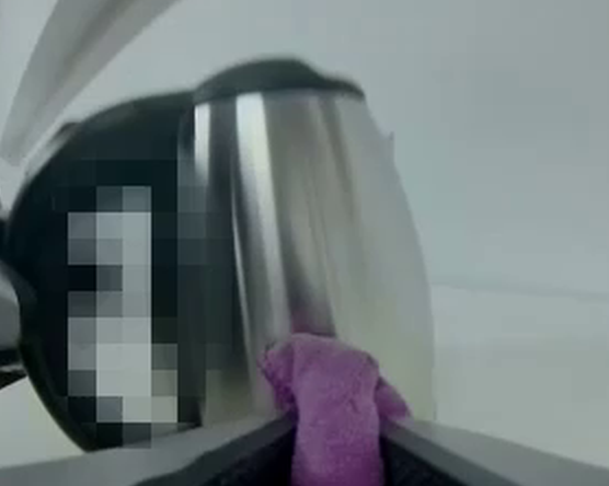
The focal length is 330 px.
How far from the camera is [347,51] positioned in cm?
41.2

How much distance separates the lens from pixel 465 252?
0.389 metres

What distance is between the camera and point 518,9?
27.4cm

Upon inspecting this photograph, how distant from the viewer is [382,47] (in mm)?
382

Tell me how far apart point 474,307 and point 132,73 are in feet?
3.024

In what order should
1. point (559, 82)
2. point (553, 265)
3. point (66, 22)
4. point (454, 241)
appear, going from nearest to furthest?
point (559, 82) → point (553, 265) → point (454, 241) → point (66, 22)

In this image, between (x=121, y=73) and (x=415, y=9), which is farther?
(x=121, y=73)

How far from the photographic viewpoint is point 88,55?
3.037ft

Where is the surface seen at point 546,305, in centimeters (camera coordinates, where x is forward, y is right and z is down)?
(30.0, 26.1, 6.6)

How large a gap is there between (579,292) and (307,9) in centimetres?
52.2

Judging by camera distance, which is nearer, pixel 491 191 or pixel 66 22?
pixel 491 191

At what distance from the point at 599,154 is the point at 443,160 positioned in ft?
0.579

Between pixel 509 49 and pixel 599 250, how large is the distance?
9.65 inches

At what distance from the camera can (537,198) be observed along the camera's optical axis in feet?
1.041

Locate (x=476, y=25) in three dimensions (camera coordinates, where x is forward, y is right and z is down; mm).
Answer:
(307, 189, -250)

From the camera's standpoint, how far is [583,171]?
0.279 meters

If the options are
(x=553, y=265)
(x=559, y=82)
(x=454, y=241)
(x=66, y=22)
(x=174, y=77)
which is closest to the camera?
(x=559, y=82)

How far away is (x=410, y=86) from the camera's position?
0.375 meters

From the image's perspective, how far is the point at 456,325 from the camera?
316mm

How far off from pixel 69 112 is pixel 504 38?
4.861ft

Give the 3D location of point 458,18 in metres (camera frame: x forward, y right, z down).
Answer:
(0.316, 0.172, -0.262)

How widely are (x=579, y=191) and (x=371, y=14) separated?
0.333m

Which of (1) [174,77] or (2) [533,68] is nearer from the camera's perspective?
(2) [533,68]
